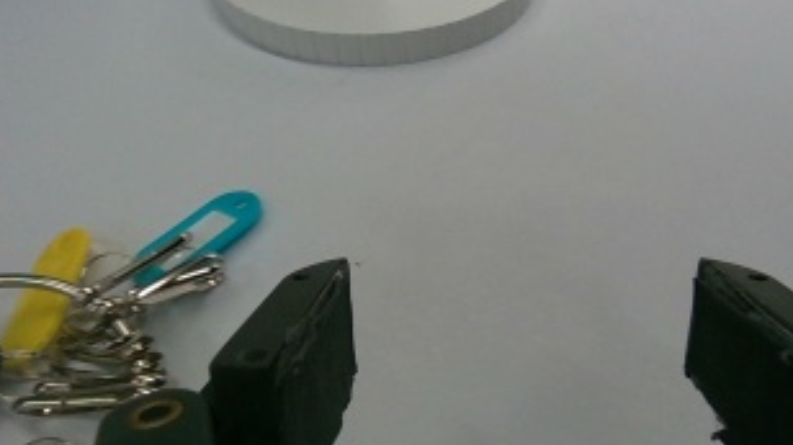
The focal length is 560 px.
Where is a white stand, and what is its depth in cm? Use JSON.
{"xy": [346, 11], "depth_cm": 25.6}
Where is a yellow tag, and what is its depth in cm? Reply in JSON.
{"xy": [39, 312], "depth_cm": 16.2}
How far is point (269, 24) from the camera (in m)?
0.251
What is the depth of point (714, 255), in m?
0.193
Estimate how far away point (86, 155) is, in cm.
21.4
